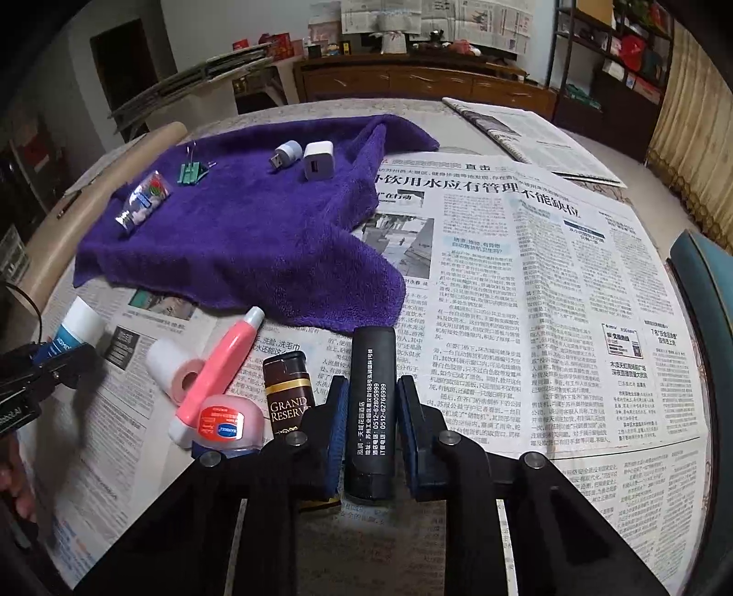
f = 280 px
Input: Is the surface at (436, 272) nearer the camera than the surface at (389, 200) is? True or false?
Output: true
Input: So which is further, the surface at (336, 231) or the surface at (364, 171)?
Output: surface at (364, 171)
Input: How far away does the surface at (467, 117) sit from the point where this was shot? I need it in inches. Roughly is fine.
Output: 12
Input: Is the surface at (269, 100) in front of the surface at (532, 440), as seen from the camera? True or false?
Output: false
